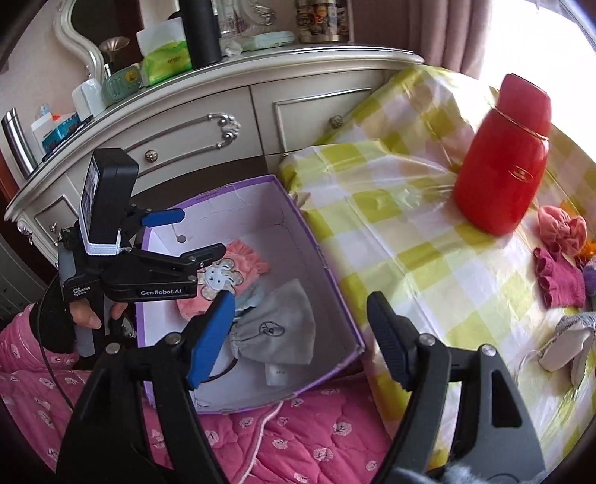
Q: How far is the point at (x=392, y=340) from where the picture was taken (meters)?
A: 0.081 m
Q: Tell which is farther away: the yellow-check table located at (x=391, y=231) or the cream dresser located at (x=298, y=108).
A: the cream dresser
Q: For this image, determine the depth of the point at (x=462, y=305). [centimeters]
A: 20.0 cm
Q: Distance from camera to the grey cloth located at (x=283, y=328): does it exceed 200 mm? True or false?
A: true
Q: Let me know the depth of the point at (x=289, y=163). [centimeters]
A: 35.9 cm
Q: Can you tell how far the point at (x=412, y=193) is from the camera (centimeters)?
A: 32.3 cm
